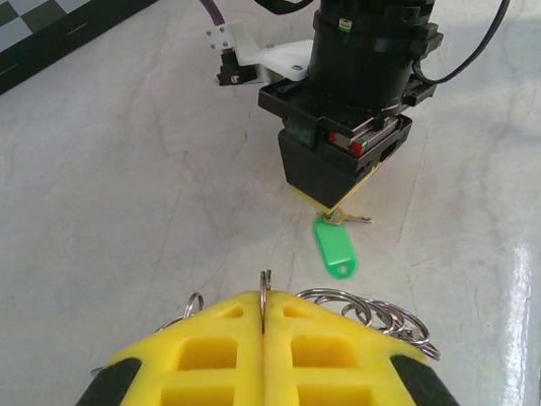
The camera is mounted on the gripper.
Determine the left-right offset of the mint-green key at (334, 250) from the fingertips.
Answer:
For the mint-green key at (334, 250): 5.1 cm to the right.
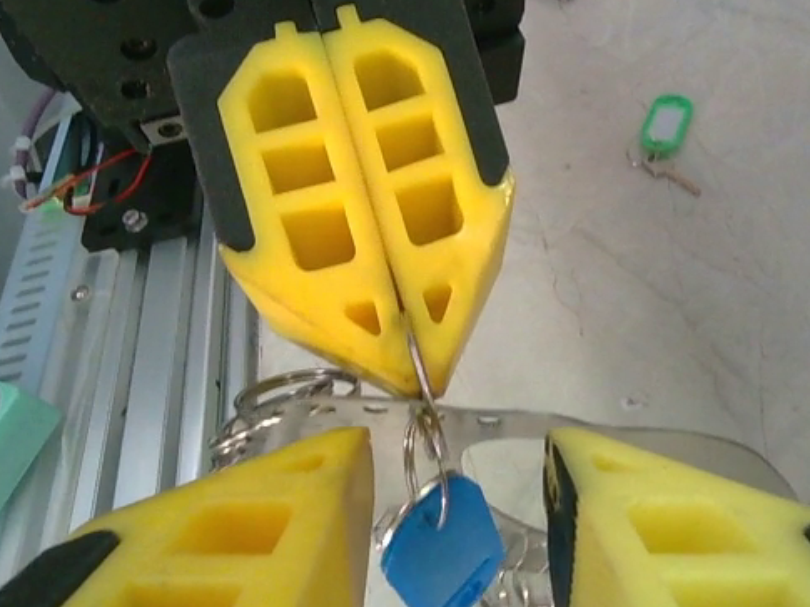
Determine the left-right offset of the green key at (665, 127) from the fingertips.
Answer:
For the green key at (665, 127): 11.6 cm to the right.
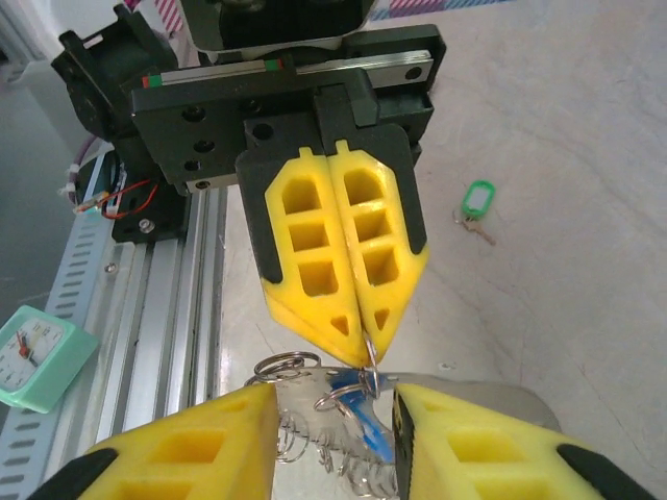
Determine the left-right offset of the mint green key at (477, 199) from the fingertips.
Answer:
For the mint green key at (477, 199): 13.2 cm to the right.
